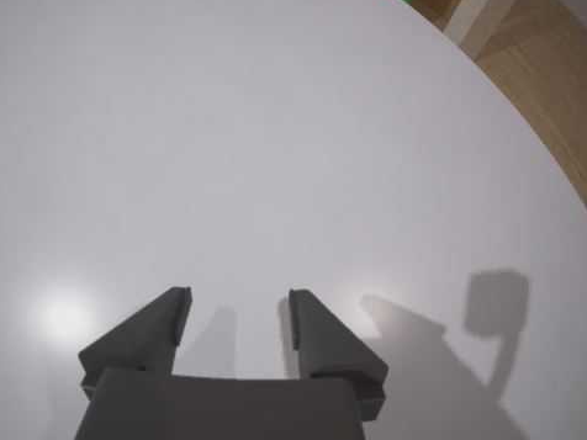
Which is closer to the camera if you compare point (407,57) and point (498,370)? Point (498,370).
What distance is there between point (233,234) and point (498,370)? 22.9 centimeters.
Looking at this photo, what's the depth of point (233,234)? 21.2 centimeters.
